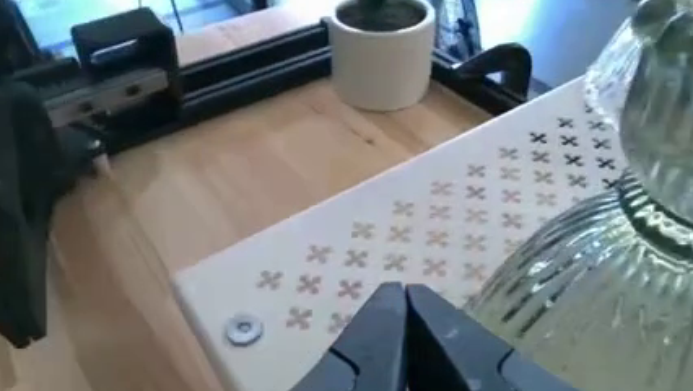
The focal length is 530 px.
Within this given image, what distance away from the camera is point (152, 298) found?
338mm

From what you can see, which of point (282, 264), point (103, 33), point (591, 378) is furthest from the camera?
point (103, 33)

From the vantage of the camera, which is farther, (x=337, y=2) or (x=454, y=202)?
(x=337, y=2)

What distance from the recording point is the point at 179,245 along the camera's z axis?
0.372 m

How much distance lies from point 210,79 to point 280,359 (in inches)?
17.07

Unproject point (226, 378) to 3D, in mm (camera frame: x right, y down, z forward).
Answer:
(-30, 45, 129)

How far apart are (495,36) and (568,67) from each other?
15.78 inches

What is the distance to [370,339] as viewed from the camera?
0.076 metres

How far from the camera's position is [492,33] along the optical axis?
2552 mm

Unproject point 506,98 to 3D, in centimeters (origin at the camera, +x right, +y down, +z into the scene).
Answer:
(14.5, -8.7, 47.4)

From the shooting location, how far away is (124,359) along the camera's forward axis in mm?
305

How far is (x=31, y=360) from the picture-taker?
0.306 metres

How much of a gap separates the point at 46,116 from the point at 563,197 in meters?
0.186

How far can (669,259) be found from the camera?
0.120 meters

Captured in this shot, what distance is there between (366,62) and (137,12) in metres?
0.272

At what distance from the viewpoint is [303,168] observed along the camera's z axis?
1.407 feet

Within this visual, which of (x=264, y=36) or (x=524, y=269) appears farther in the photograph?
(x=264, y=36)

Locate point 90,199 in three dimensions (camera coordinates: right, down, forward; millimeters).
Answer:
(-198, 3, 411)

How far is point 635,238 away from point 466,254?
1.82 inches

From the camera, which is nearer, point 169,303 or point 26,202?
point 26,202

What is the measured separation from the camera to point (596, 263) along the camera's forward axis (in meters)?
0.128

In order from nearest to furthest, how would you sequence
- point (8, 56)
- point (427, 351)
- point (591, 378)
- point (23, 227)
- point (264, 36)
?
point (427, 351) < point (591, 378) < point (23, 227) < point (8, 56) < point (264, 36)

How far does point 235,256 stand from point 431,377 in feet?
0.301
